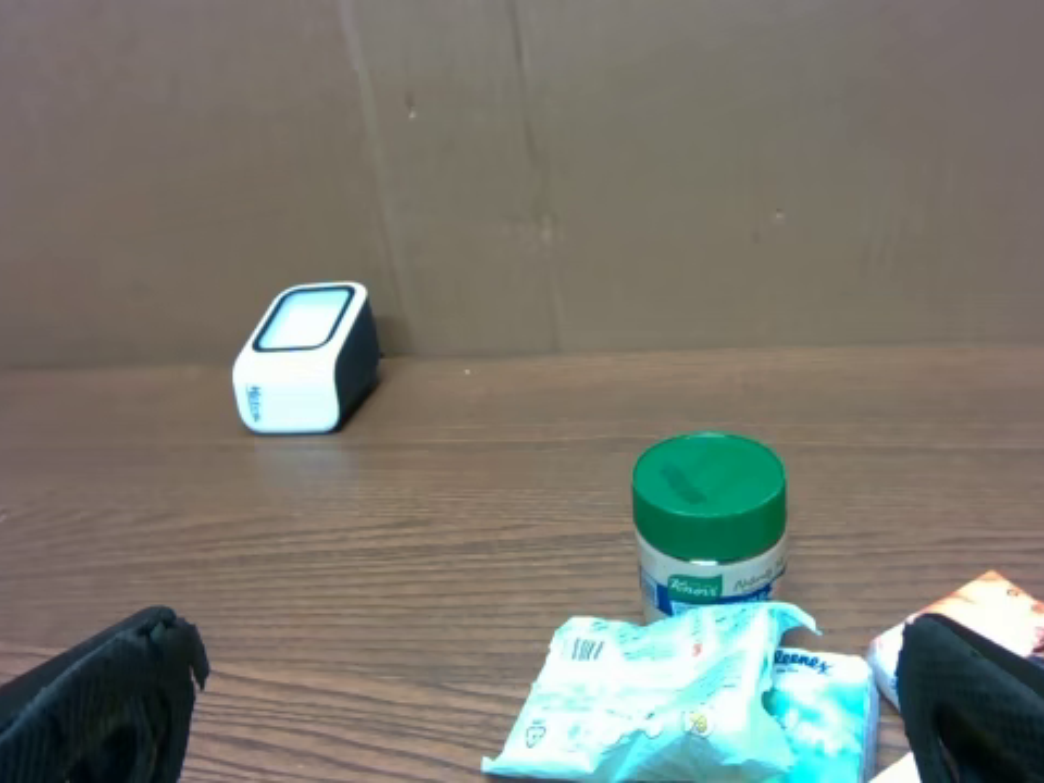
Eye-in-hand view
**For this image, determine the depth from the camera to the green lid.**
298 mm.

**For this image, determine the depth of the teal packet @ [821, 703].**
256 mm.

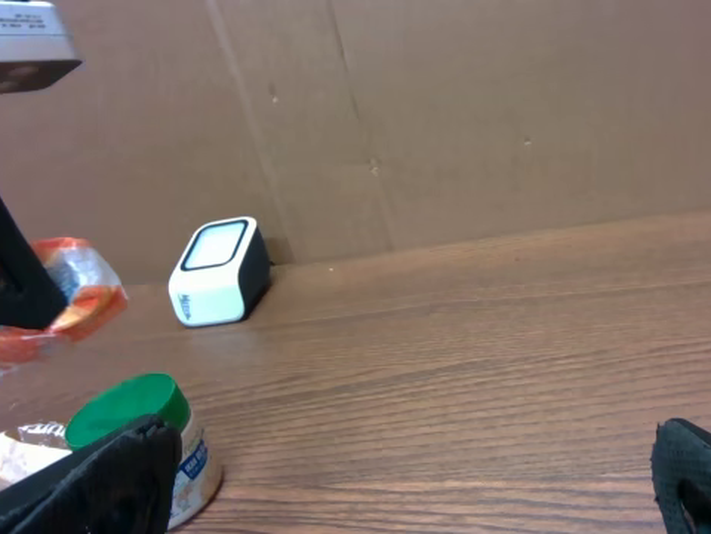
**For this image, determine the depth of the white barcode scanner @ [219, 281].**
539 mm.

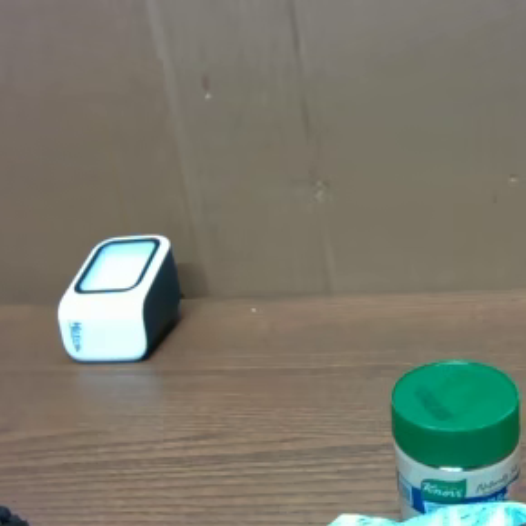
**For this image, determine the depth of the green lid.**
298 mm.

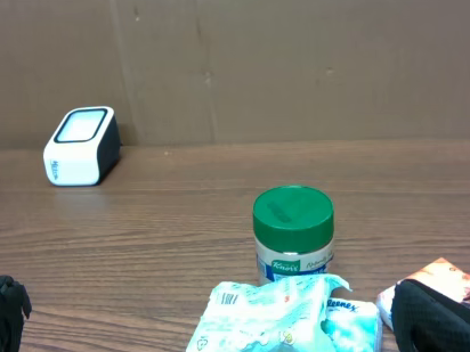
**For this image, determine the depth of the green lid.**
300 mm.

